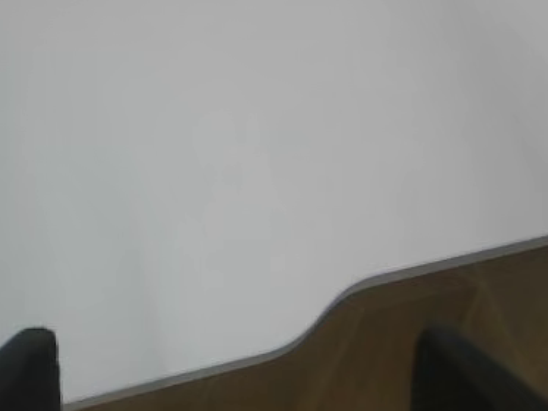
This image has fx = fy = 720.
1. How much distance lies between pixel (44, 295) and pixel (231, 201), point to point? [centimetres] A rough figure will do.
11 cm
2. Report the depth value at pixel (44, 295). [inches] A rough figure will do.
13 in
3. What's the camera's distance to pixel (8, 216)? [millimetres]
361 mm
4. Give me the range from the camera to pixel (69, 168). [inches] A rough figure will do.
15 in
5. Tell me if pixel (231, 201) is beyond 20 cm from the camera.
yes
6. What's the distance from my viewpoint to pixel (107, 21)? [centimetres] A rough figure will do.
43 cm
